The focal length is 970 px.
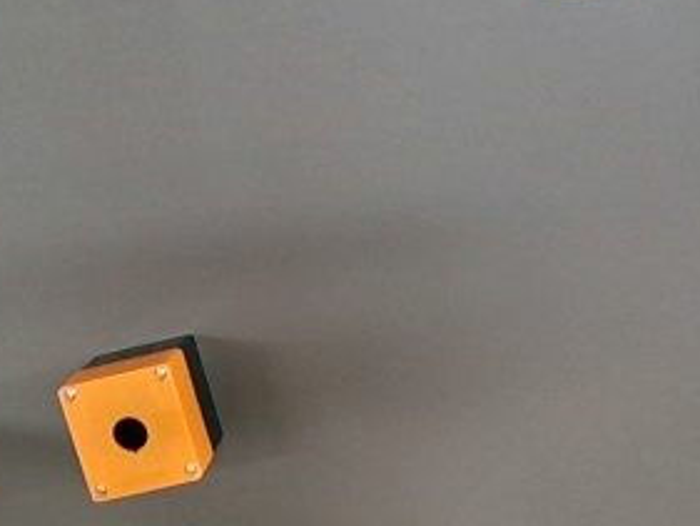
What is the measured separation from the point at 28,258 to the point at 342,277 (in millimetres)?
209

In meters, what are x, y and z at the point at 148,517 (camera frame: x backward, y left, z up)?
(-0.697, 0.139, -0.176)

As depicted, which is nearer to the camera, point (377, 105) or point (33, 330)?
point (377, 105)

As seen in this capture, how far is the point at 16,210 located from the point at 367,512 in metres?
0.312

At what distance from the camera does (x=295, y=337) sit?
65.8 centimetres

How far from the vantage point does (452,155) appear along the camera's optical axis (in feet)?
2.036

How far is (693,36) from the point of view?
0.587 m

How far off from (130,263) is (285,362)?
0.122 meters

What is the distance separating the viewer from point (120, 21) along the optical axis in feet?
2.044

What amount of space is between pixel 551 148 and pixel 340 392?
0.713ft

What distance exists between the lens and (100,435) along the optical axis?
618 mm

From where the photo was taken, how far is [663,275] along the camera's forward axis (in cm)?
62.4

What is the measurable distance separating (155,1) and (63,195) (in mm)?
142

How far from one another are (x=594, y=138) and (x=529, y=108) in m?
0.046

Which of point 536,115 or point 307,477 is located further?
point 307,477

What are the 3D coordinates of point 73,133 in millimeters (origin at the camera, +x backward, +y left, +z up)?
(-642, 178, 85)

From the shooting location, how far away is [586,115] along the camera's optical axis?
60.6 centimetres

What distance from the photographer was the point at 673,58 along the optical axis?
23.30 inches

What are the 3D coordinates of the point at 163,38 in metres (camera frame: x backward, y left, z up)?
(-0.623, 0.118, 0.144)

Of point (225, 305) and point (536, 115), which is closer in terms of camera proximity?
point (536, 115)

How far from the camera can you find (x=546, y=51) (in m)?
0.599
